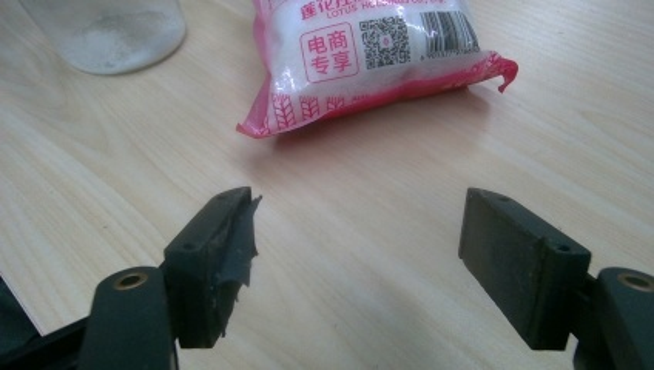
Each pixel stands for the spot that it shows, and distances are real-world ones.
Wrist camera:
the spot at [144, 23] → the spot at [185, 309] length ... 244mm
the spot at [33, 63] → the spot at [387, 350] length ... 268mm
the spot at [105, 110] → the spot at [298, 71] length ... 119mm
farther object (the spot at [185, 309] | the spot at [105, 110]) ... The spot at [105, 110]
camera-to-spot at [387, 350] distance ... 124mm
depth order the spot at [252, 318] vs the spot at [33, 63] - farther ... The spot at [33, 63]
